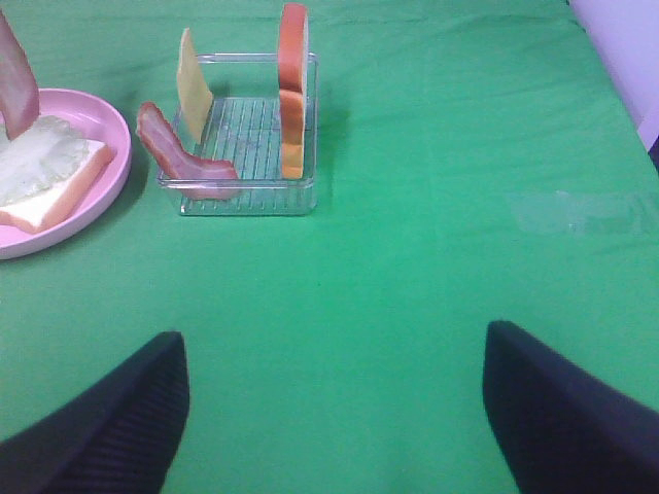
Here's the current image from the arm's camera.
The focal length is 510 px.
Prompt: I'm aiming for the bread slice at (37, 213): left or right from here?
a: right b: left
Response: b

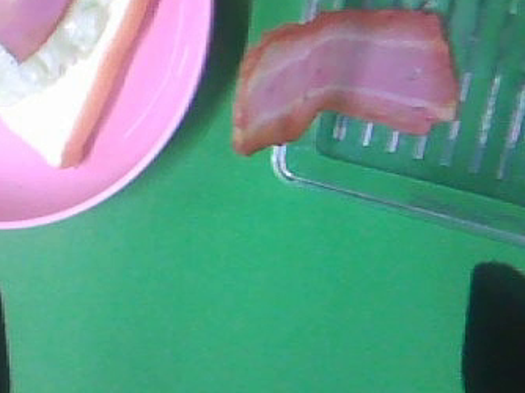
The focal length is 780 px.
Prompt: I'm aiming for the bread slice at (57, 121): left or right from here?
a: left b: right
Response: a

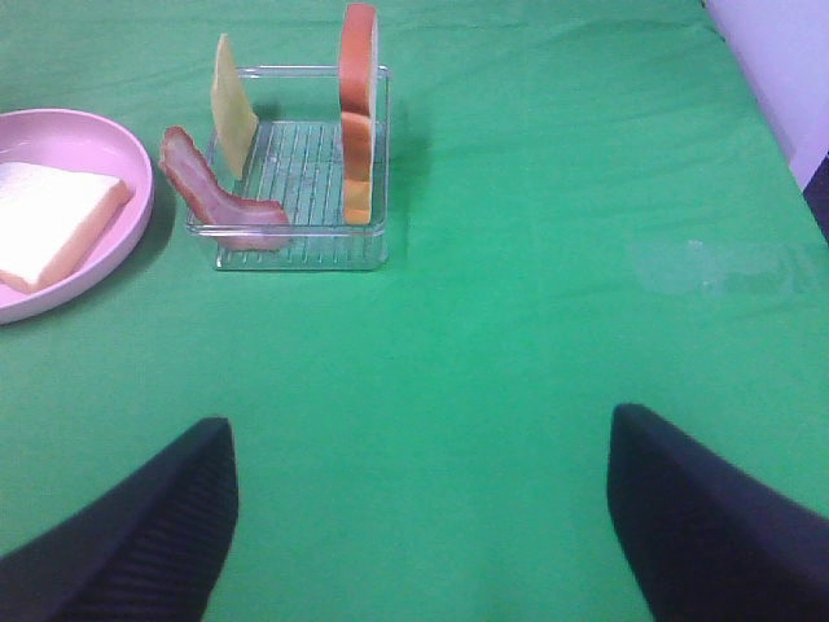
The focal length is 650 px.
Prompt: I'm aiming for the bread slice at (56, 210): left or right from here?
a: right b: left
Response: b

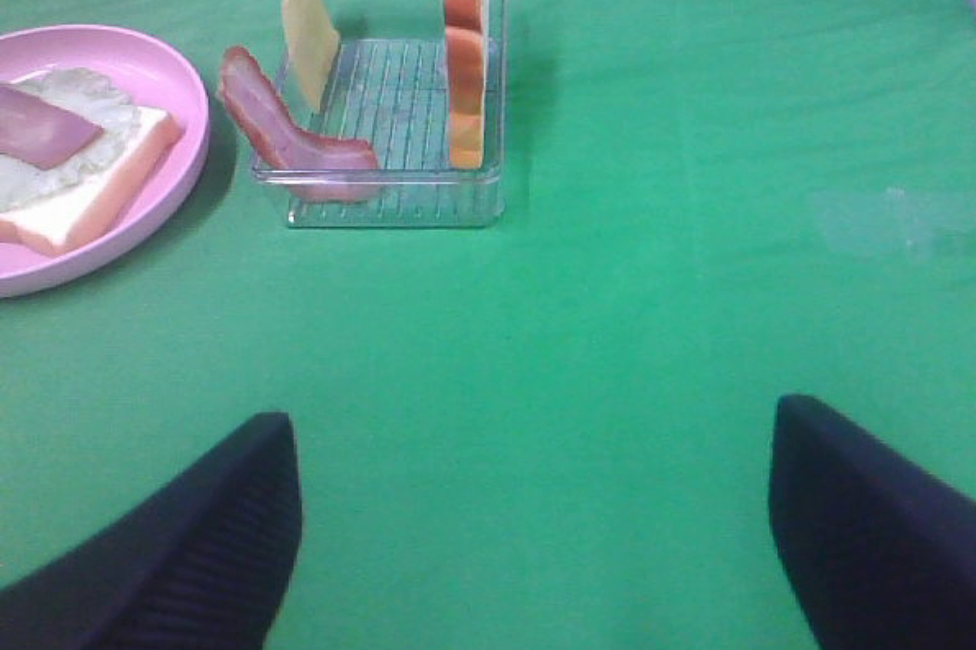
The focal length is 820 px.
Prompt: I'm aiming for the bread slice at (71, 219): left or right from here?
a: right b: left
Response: b

